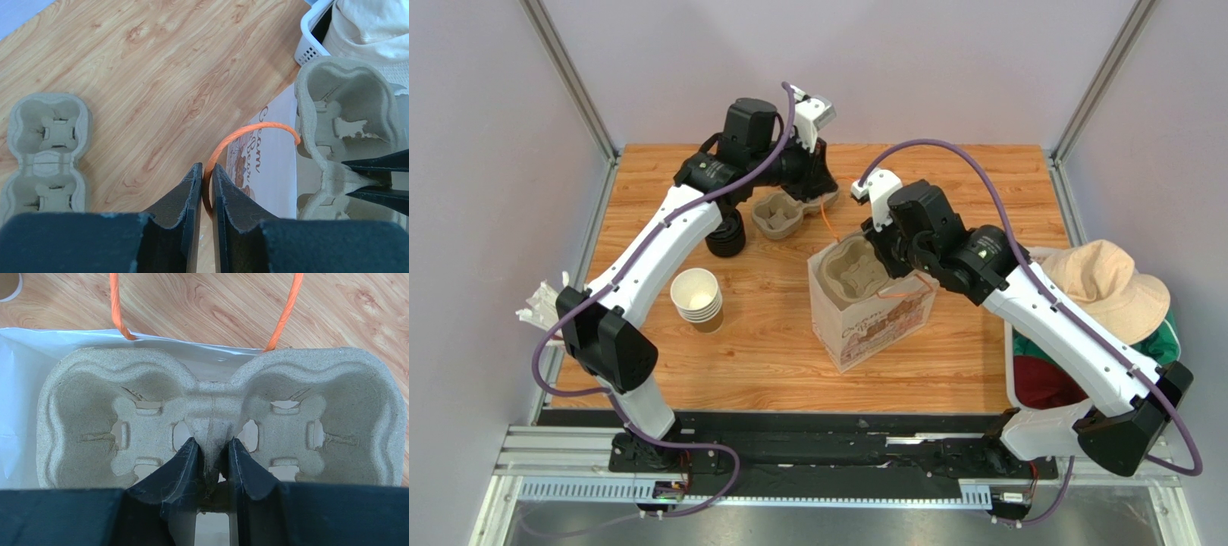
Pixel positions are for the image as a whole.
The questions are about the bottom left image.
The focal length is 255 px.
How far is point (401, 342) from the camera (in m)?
0.45
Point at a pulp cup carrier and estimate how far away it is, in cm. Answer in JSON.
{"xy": [81, 391], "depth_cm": 15.1}
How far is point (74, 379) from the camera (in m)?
0.14
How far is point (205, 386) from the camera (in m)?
0.13
